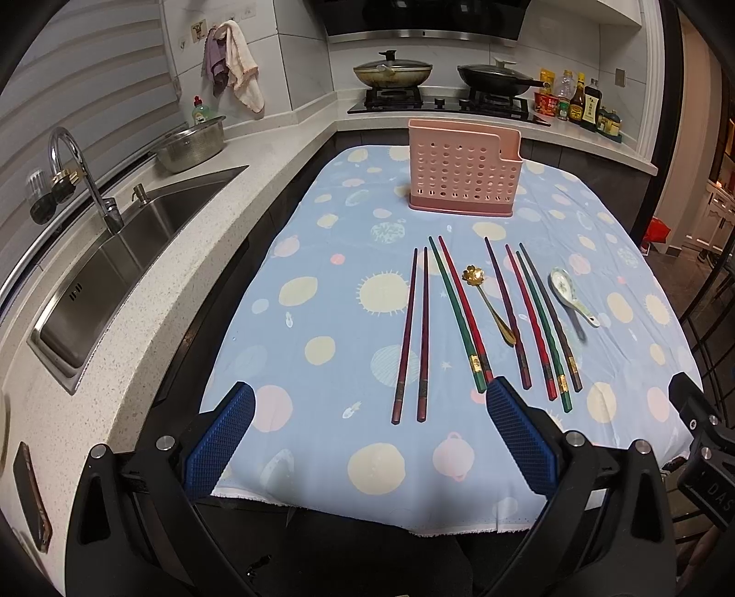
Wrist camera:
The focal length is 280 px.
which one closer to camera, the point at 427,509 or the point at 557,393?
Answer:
the point at 427,509
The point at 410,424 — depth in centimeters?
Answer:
approximately 22.8 cm
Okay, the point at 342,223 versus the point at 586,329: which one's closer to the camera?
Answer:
the point at 586,329
